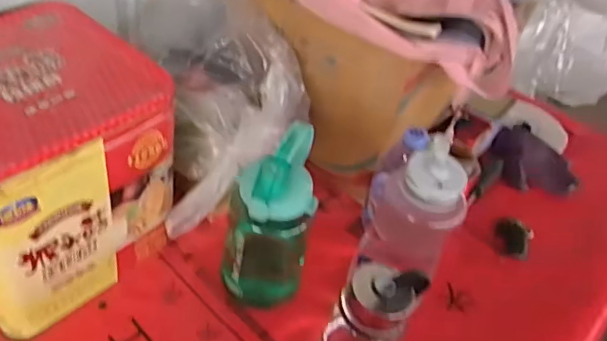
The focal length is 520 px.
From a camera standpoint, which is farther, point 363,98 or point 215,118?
point 363,98

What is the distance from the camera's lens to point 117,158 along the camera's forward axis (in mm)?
556

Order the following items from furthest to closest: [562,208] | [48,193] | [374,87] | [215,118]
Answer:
[562,208] > [374,87] > [215,118] > [48,193]

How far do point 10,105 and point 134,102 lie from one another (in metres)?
0.134

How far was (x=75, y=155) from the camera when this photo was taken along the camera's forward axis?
49.9cm

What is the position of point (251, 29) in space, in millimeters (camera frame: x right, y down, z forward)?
(-83, -221, 797)

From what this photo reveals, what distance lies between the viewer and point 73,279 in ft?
2.035

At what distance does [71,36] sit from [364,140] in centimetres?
45.3

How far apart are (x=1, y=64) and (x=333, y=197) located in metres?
0.544

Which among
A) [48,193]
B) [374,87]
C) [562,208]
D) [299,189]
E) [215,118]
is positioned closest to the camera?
[48,193]

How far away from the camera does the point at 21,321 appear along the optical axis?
60.7cm

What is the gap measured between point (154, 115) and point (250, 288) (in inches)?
11.94

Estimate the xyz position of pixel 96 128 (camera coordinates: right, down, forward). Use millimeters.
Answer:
(-214, -44, 506)

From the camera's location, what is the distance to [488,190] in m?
0.980

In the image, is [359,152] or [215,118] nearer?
[215,118]

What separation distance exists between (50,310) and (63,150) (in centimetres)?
25.7

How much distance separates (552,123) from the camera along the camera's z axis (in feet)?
3.643

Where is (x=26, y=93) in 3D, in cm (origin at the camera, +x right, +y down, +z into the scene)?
(-30.9, -8.5, 53.5)

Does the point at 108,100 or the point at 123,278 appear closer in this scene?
the point at 108,100

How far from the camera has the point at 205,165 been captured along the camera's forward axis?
736 mm

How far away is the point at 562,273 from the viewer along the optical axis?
85.9 cm

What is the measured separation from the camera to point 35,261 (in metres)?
0.543

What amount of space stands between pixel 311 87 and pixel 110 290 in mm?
425
